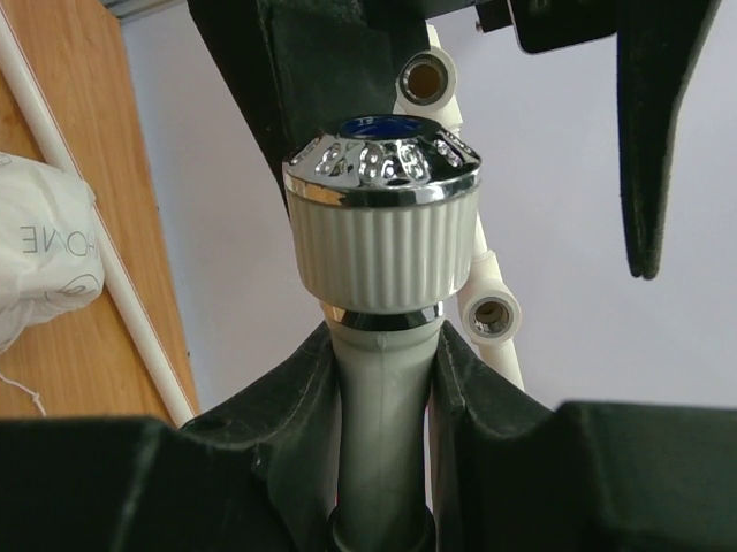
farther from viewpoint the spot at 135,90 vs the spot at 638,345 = the spot at 135,90
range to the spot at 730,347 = 62.1cm
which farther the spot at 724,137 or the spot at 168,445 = the spot at 724,137
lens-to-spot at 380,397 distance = 10.6cm
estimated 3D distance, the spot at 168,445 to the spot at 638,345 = 70.9cm
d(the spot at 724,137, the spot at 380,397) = 75.6cm
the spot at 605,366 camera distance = 64.2cm
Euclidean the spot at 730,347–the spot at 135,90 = 94.3cm
